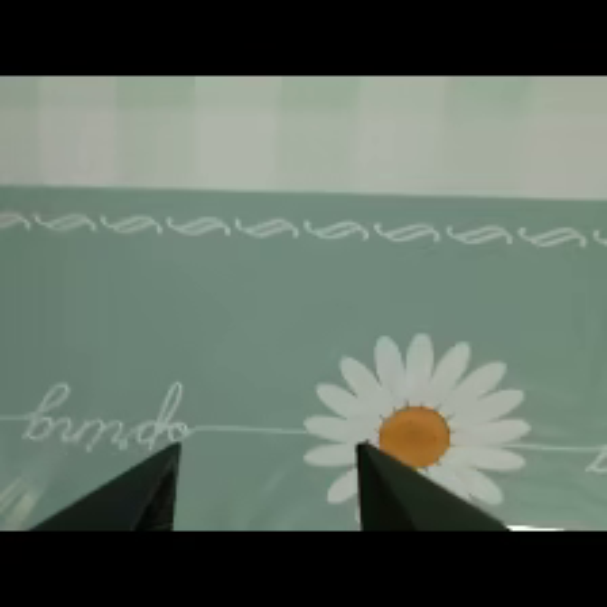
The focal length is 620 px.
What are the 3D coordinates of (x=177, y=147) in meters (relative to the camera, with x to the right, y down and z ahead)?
(-0.044, -0.098, 0.321)

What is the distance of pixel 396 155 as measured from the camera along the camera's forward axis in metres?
0.31

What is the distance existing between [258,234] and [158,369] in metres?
0.10

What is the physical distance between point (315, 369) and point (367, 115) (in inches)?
5.39

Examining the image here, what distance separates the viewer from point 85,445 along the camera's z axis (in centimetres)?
37.6

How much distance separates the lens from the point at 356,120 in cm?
31.0

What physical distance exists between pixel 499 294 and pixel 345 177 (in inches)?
4.03

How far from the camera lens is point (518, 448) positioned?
35.3 cm

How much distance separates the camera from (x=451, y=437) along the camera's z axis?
0.35 metres

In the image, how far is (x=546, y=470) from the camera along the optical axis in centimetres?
35.5

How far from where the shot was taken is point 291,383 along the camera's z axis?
1.158ft

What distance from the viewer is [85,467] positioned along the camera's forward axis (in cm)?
38.0

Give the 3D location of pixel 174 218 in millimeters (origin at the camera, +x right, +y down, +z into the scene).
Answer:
(-47, -64, 332)

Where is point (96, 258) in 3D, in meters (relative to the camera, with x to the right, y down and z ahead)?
(-0.092, -0.043, 0.342)

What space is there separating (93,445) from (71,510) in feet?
0.80

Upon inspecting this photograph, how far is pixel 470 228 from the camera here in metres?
0.32

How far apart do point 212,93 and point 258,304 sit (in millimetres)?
111

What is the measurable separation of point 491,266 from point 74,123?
230 mm
